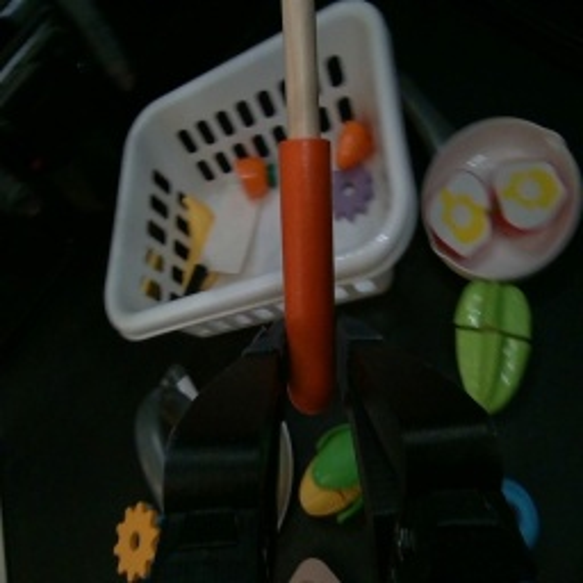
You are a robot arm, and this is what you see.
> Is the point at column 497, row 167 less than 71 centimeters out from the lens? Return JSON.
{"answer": true}
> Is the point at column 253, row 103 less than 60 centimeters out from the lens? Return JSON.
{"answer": true}
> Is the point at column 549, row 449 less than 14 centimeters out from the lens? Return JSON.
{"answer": false}
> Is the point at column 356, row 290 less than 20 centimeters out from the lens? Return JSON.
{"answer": false}
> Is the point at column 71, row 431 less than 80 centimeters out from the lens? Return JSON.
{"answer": true}
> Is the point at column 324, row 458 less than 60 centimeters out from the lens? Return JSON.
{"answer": true}
